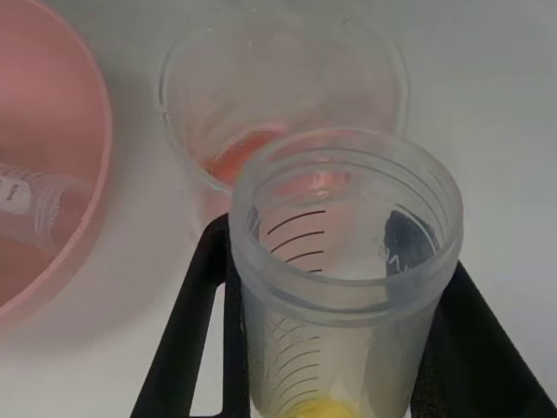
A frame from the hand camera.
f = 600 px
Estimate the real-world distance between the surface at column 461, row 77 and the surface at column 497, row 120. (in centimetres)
2.9

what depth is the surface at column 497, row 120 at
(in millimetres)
311

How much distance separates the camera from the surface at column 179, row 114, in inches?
8.5

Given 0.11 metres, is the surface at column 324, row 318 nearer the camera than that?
Yes.

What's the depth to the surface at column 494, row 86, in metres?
0.318

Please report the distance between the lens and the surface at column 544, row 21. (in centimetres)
33.2

